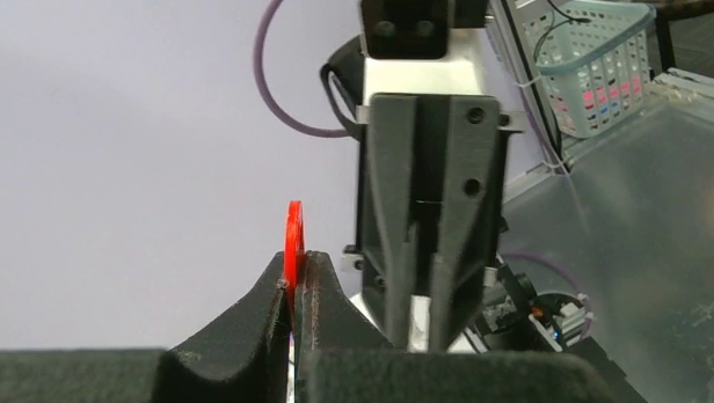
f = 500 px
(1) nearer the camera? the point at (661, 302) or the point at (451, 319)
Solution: The point at (451, 319) is closest.
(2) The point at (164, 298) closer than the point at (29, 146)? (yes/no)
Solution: No
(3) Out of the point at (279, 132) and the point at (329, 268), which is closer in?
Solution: The point at (329, 268) is nearer the lens.
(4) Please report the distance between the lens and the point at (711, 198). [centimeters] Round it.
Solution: Estimated at 71 cm.
